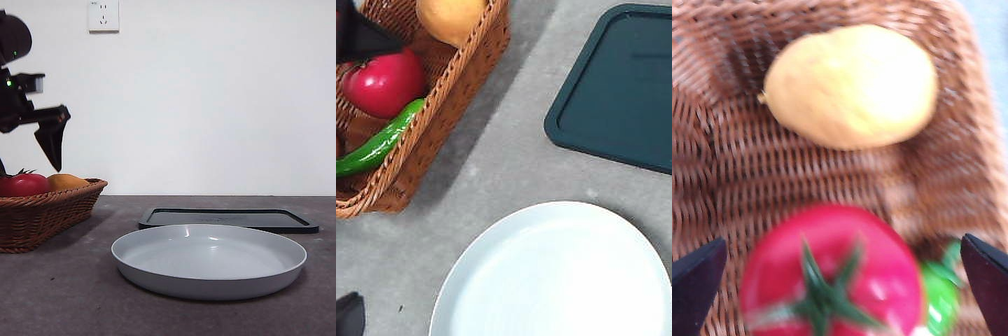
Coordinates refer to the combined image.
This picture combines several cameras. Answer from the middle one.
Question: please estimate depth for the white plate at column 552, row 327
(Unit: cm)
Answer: 35.0 cm

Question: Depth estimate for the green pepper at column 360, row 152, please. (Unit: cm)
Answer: 48.5 cm

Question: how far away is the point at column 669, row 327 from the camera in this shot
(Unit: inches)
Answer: 11.9 in

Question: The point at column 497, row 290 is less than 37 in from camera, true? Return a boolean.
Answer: True

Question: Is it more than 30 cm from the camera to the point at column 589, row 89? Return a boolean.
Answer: True

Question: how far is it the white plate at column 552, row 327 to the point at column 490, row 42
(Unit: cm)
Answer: 28.5 cm

